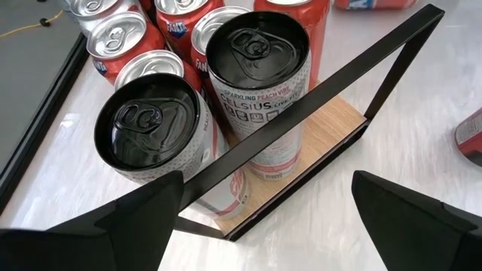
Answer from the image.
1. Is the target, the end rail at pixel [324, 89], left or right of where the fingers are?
Right.
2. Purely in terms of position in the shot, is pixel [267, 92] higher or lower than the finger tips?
Higher.
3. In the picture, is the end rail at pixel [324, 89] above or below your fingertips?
Above.
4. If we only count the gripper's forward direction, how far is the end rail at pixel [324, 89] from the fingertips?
37 mm.
